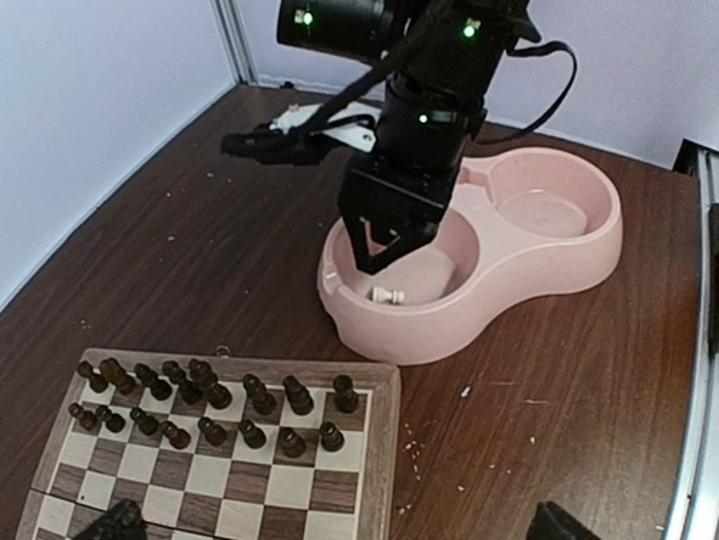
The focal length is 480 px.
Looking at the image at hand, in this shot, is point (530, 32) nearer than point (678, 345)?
Yes

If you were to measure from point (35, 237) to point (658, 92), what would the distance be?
818mm

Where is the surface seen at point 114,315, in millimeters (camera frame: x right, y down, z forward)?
(-253, 46, 454)

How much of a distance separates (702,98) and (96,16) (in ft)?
2.568

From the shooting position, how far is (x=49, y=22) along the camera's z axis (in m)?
0.460

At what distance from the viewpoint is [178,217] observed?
1.777 feet

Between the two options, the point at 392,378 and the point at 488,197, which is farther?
the point at 488,197

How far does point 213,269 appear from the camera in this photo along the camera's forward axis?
47.7cm

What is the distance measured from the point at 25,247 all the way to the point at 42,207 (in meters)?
0.057

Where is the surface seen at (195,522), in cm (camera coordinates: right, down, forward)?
(-11.1, 17.3, 28.7)

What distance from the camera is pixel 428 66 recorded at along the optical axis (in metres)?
0.244

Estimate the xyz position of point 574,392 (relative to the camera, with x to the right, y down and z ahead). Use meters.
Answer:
(0.169, 0.094, 0.345)

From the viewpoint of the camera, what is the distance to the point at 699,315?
0.370m

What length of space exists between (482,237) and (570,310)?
103 millimetres

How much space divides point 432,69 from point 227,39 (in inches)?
24.62

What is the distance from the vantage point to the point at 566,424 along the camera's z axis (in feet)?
1.082

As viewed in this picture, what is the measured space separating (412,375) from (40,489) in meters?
0.322

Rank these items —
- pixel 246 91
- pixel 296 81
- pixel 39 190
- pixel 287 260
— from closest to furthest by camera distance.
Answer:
pixel 287 260, pixel 39 190, pixel 246 91, pixel 296 81

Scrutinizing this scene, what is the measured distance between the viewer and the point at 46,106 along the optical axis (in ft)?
1.636

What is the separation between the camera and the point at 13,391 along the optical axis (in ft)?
1.321

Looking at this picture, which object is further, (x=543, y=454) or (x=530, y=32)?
(x=543, y=454)

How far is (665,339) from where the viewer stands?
361 mm

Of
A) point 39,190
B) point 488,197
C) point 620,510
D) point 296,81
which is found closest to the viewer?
point 620,510
